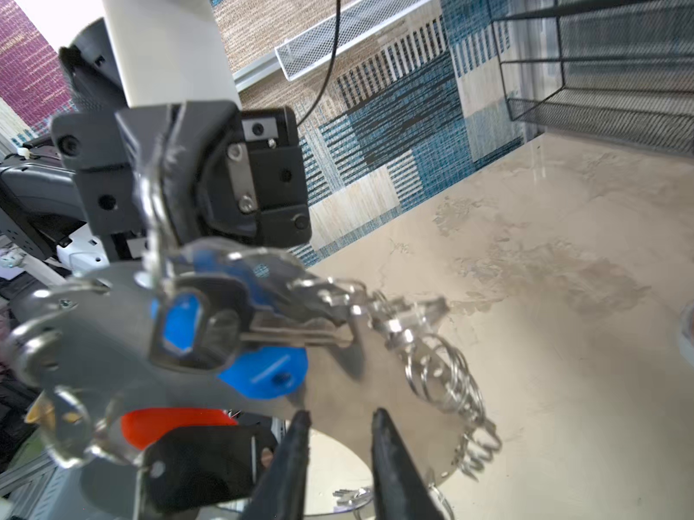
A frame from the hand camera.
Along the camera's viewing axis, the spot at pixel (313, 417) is 10.1 centimetres out.
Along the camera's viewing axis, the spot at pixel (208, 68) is 13.5 centimetres out.
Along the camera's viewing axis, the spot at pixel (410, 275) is 53.7 centimetres out.
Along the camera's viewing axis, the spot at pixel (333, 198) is 72.7 centimetres out.
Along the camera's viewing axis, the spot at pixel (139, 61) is 12.4 centimetres out.
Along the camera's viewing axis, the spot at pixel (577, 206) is 47.7 centimetres out.
